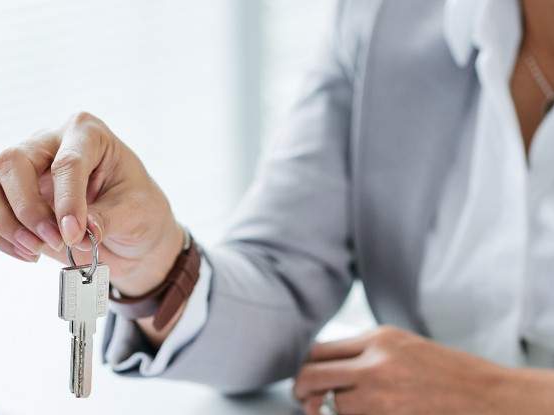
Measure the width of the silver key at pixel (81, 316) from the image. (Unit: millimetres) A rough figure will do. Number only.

21

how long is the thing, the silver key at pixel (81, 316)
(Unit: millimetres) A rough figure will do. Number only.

76

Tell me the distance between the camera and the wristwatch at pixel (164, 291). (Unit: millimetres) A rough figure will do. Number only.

943

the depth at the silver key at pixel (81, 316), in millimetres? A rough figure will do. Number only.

784

